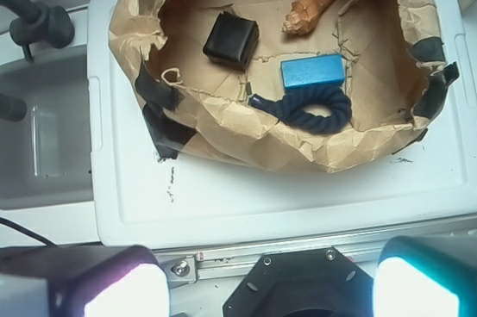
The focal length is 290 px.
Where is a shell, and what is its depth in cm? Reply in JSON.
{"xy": [307, 14], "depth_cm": 28.4}
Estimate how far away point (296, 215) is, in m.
0.29
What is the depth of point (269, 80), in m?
0.30
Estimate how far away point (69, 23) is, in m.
0.31
